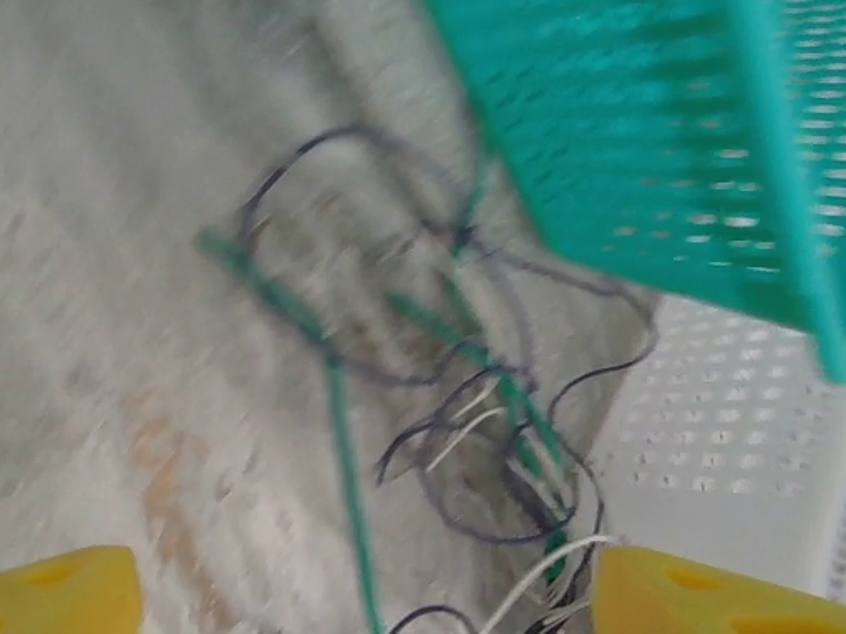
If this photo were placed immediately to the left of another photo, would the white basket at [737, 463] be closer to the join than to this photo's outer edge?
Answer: Yes.
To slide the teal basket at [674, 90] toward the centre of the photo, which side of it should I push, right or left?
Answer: Right.
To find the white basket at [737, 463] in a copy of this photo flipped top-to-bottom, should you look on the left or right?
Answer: Right.
